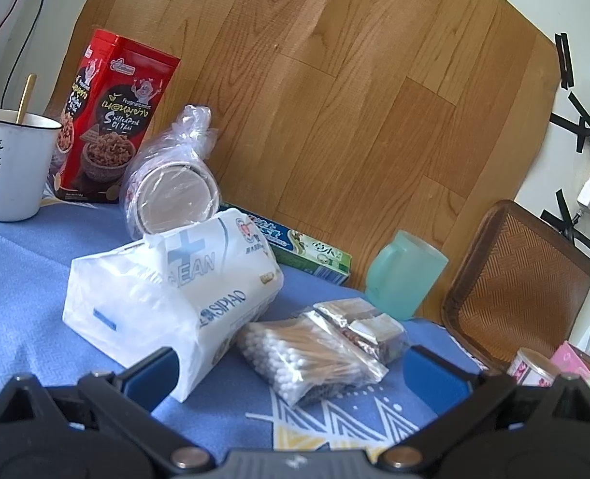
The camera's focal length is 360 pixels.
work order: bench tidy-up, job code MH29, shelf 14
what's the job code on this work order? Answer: the job code is MH29.
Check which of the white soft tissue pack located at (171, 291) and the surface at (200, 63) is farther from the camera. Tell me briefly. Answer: That would be the surface at (200, 63).
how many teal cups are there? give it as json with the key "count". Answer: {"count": 1}
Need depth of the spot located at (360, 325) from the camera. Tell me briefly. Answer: Its depth is about 27.6 cm.
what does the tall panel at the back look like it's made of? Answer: it looks like wood, or something with a wood-grain finish.
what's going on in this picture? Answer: a gripper is reaching toward a blue cloth with packaged goods, a cup and a mug on it, in front of a wood-look panel.
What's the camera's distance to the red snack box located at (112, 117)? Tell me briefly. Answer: About 32.9 cm.
